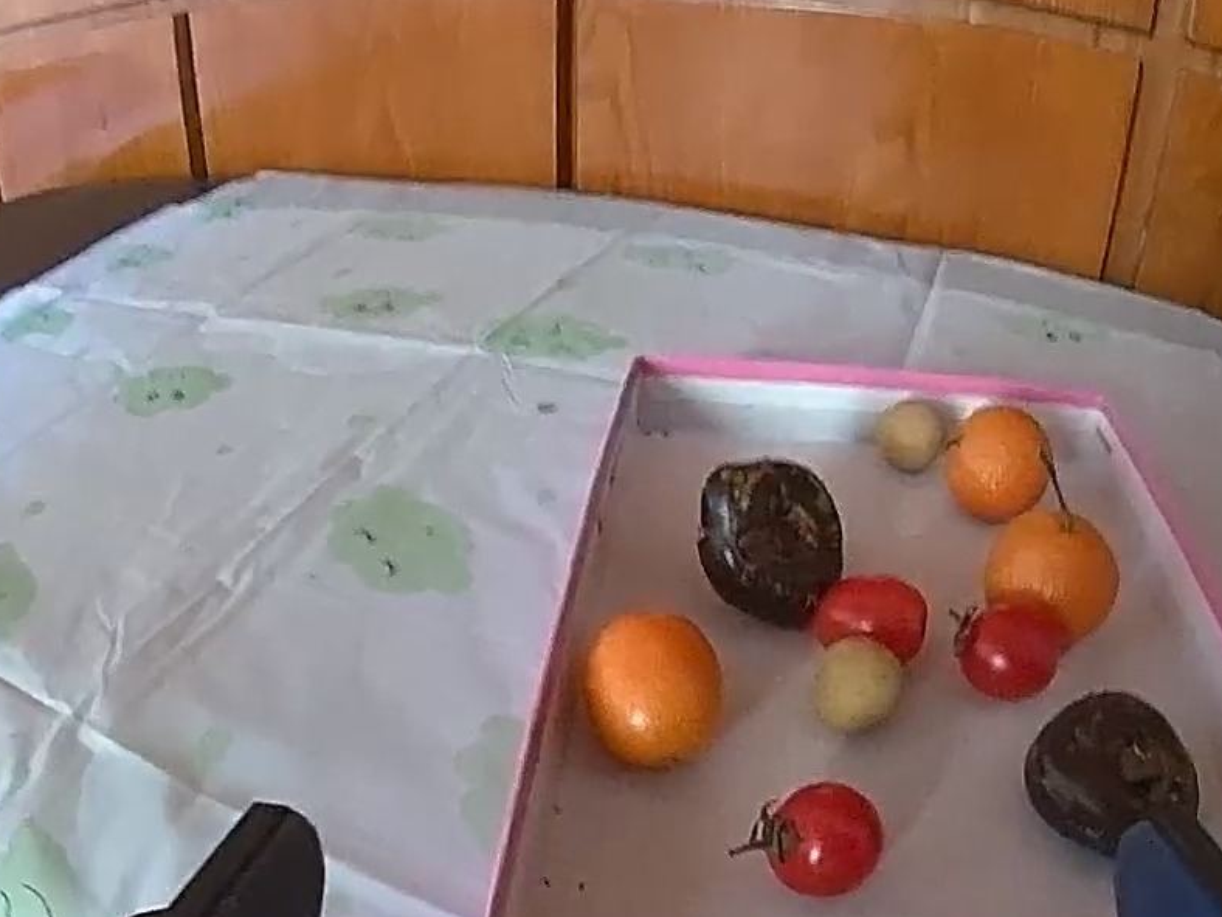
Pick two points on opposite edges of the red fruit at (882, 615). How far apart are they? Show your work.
Real span ≈ 3.0 cm
Edges: (819, 603), (926, 625)
Apparent span = √((926 − 819)² + (625 − 603)²) = 109 px
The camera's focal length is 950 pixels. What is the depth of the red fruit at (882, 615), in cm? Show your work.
Distance from the camera = focal length × real span ÷ apparent span = 950 × 3.0 ÷ 109 = 26.1 cm
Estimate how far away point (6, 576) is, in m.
0.28
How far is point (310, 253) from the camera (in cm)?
51.9
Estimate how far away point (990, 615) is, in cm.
25.2
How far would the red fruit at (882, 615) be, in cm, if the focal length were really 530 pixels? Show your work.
Distance from the camera = focal length × real span ÷ apparent span = 530 × 3.0 ÷ 109 = 14.6 cm
